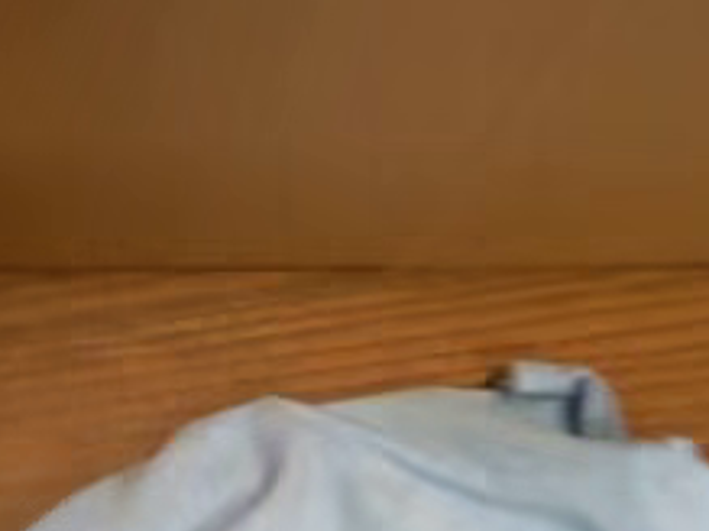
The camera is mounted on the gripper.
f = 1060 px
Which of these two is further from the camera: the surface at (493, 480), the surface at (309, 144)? The surface at (493, 480)
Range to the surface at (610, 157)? 14.1 in
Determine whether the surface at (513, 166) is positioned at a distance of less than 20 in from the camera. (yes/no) Yes
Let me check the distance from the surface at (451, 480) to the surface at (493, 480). 0.6 in
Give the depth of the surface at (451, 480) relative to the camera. 14.5 in
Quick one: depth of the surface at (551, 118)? 13.1 in
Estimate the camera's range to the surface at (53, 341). 13.9 in
